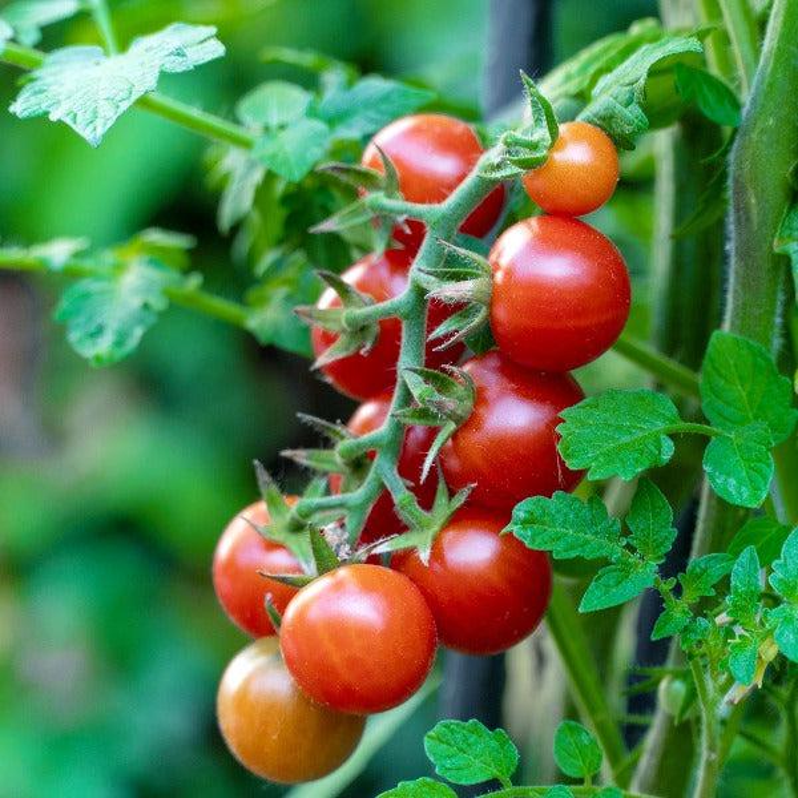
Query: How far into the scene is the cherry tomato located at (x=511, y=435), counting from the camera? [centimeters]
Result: 33.5
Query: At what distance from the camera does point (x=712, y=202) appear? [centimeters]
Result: 38.9
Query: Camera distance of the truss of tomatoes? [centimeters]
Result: 33.6
